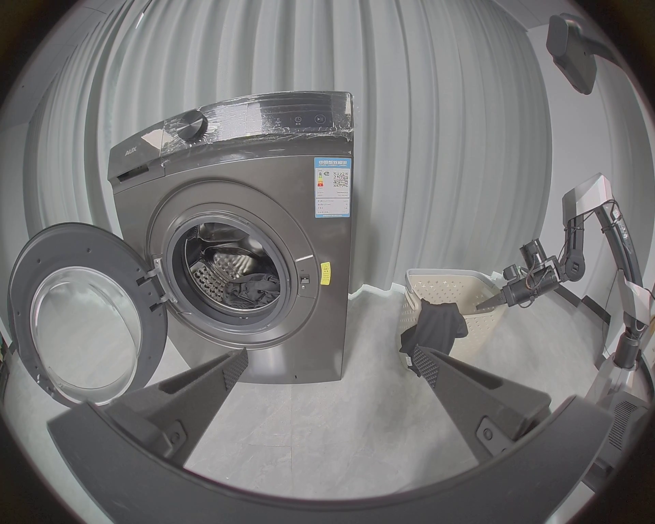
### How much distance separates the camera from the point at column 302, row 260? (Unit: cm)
About 37.0 centimetres.

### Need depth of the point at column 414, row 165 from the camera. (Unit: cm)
About 83.9 centimetres.

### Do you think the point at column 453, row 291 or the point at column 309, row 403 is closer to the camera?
The point at column 309, row 403.

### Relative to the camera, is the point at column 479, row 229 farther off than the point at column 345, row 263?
Yes.

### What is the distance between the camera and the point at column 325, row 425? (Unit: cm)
About 44.2 centimetres.

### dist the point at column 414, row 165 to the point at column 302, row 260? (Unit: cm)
About 88.1 centimetres.

